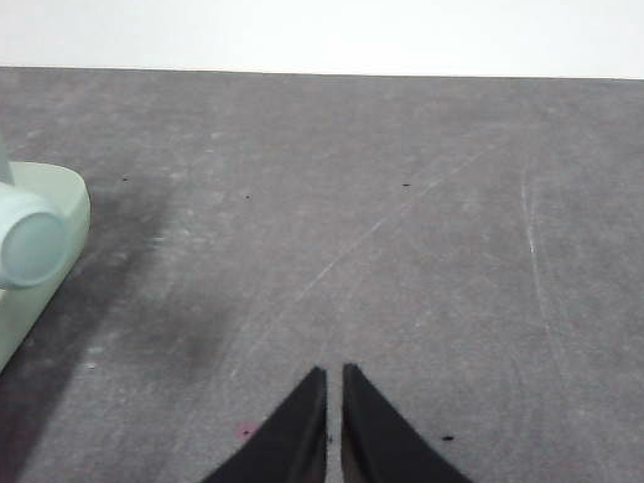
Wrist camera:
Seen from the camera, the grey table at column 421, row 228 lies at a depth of 394 mm.
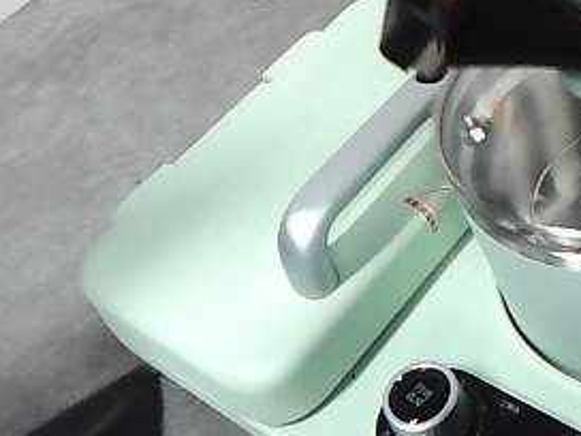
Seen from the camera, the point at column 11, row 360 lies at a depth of 628 mm.
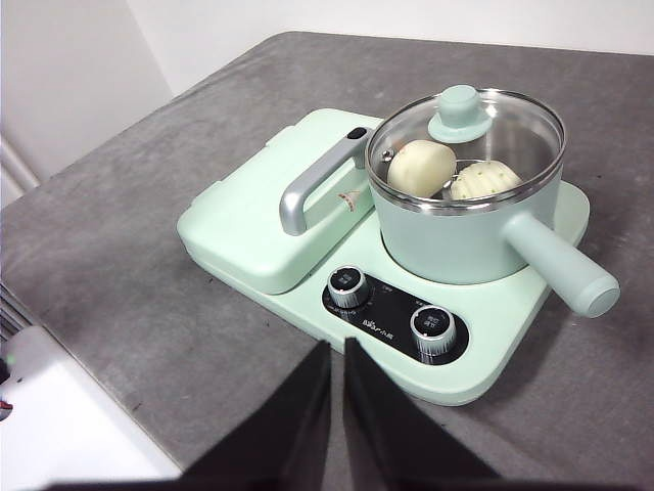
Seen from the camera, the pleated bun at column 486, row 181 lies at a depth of 376 mm.
